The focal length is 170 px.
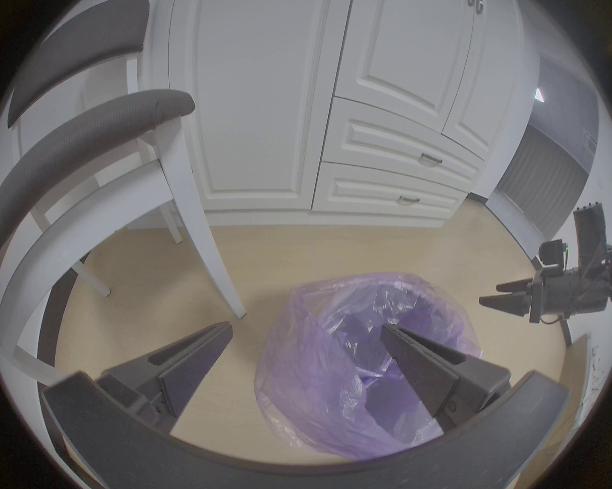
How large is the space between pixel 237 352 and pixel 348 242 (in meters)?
0.507

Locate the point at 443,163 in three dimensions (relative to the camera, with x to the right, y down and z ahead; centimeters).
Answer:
(52.5, -31.1, 47.4)

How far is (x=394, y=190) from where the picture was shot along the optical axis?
558 mm

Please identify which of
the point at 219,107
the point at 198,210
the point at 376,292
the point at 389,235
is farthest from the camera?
the point at 389,235

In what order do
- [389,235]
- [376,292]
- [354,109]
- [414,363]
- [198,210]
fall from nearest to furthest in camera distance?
[414,363] → [198,210] → [376,292] → [354,109] → [389,235]

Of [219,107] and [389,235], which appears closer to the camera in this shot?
[219,107]

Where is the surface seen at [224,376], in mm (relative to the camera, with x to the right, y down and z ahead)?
(-181, 294, 283)

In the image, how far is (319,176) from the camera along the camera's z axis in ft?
1.594

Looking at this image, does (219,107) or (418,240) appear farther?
(418,240)

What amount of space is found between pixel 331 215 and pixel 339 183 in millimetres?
139

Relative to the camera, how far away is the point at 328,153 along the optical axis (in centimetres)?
43.4

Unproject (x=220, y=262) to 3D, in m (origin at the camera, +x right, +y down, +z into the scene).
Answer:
(-0.124, 0.025, 0.223)

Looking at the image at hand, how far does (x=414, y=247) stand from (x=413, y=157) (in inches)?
15.07

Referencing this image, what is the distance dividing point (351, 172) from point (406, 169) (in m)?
0.211

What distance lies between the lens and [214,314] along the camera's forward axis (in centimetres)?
37.7

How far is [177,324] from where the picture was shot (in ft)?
1.096

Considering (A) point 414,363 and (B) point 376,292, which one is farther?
(B) point 376,292

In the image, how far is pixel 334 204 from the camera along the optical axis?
58.0 centimetres

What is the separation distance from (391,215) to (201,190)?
2.428 ft

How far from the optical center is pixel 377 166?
18.72 inches

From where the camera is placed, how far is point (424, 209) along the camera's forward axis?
0.648 meters

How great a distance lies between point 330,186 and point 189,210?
1.482 feet

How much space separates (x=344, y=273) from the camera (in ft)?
1.702
